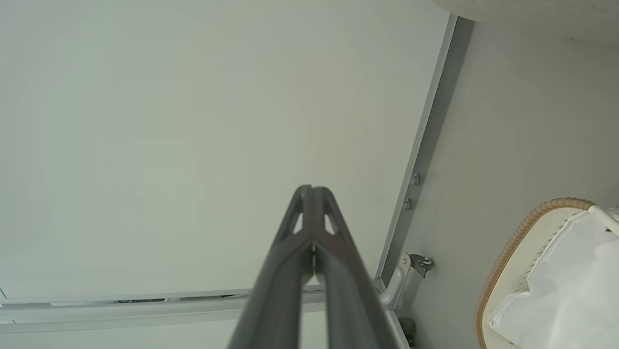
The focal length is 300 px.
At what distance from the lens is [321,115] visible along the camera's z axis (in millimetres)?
701

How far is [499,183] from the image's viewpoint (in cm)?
60.4

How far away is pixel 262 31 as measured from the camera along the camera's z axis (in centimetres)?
59.3

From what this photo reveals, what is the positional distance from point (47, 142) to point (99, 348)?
1.747 ft

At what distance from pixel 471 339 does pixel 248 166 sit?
64.2 centimetres

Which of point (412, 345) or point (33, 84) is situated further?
point (412, 345)

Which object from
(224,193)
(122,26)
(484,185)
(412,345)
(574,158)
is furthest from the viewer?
(412,345)

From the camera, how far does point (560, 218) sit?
354mm

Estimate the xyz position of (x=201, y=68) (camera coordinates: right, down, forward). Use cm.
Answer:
(-22.0, -21.7, 61.2)

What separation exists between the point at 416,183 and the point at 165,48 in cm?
73.2

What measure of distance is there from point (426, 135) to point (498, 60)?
0.28m

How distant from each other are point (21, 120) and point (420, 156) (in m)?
0.97

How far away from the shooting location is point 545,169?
50.4 centimetres

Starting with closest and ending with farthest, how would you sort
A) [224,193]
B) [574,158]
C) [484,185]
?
1. [574,158]
2. [484,185]
3. [224,193]

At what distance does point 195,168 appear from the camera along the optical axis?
0.72 m

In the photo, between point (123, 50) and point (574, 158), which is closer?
point (574, 158)

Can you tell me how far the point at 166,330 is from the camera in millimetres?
822

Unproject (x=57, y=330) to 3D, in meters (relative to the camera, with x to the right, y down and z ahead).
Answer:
(-0.675, 0.419, 0.778)

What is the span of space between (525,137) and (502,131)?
2.23 inches

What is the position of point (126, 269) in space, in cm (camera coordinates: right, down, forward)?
(-52.2, 27.2, 85.3)

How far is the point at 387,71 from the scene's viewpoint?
0.67m

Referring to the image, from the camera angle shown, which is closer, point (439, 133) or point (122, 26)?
point (122, 26)

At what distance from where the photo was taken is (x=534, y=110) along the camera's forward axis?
0.52m
